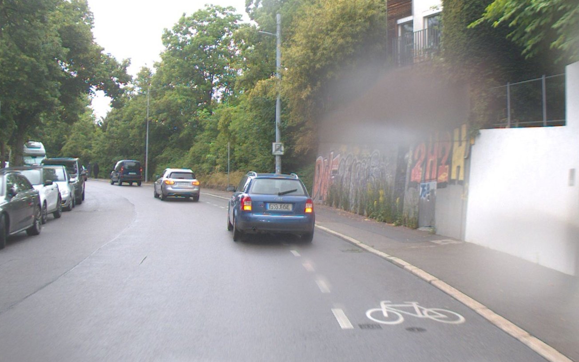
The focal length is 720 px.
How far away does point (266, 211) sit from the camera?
565 inches

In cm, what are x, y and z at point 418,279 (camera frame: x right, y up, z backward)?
(184, -133, -1017)

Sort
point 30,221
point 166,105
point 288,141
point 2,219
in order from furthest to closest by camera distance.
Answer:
point 166,105, point 288,141, point 30,221, point 2,219

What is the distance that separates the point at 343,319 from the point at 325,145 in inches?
899

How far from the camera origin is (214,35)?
59361 mm

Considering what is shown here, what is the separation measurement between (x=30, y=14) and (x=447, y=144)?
60.8 ft

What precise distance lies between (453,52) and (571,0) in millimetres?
4818

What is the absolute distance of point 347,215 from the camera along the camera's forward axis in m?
23.8

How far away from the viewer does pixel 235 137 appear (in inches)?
1932

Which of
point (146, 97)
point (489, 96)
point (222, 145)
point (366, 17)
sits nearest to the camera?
point (489, 96)

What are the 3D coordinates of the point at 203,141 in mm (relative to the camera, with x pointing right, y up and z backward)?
(-6451, 2841, -54216)

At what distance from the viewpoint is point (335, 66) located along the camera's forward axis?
99.4ft

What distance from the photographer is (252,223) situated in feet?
47.0

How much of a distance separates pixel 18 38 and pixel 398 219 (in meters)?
16.2

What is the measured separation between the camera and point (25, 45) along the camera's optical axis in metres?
27.8

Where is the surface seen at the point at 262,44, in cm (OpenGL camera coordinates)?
(-151, 723, -3974)

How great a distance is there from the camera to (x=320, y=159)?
30604mm

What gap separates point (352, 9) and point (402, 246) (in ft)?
59.8

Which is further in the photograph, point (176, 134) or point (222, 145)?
point (176, 134)

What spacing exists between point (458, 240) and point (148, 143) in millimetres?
52294

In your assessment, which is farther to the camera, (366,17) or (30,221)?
(366,17)

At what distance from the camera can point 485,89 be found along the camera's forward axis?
14938 mm

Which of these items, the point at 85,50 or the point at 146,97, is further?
the point at 146,97
